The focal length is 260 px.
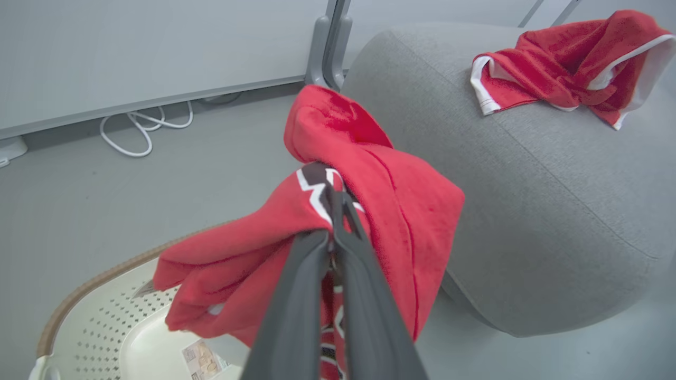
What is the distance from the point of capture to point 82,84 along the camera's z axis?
17.45 inches

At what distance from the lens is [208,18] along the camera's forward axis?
0.49 metres

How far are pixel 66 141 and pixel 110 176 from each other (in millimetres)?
142

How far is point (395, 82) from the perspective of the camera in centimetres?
42.5

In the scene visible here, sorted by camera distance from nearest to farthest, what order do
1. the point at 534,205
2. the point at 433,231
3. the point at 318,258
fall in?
the point at 318,258 < the point at 433,231 < the point at 534,205

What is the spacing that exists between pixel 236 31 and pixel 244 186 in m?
0.33

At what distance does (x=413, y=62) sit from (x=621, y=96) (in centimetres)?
29.1

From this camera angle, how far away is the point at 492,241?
0.35 m

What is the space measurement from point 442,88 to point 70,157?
0.72 meters

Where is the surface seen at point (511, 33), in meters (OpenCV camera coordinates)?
(0.374, -0.326, 0.542)

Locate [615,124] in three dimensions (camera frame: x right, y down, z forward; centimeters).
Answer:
(40.0, -8.6, 35.3)

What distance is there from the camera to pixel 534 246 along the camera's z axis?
308mm

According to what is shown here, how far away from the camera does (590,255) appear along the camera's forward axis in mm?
274

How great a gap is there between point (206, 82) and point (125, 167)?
25.1cm

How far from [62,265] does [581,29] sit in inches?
33.47

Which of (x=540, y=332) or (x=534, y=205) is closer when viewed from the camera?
(x=534, y=205)

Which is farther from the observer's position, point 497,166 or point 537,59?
point 537,59

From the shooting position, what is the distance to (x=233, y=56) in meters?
0.58

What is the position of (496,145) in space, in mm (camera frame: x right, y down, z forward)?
(203, -48, 330)

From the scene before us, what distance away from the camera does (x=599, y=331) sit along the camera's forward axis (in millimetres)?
563

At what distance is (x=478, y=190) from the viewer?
1.146 feet

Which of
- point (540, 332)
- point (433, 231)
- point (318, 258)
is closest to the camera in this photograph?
point (318, 258)

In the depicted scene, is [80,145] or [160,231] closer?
[160,231]
